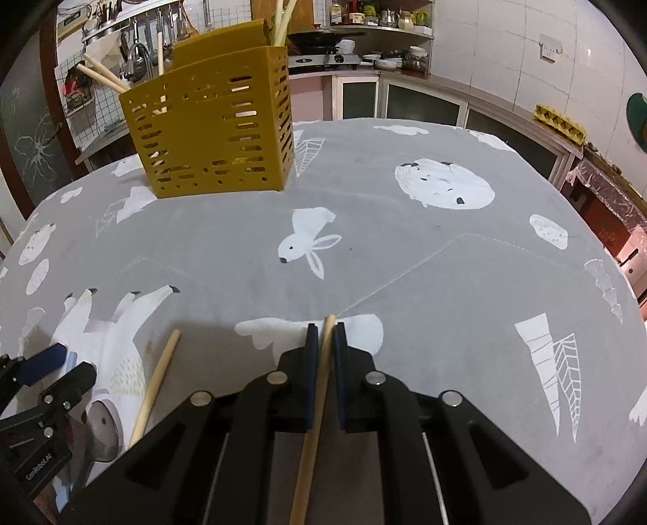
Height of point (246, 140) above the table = 1.9 inches
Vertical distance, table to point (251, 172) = 0.6 inches
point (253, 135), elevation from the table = 2.0 inches
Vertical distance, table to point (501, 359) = 0.0 inches
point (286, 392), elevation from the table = 1.6 inches
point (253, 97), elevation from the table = 3.3 inches
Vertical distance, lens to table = 4.7 inches
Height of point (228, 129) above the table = 2.3 inches
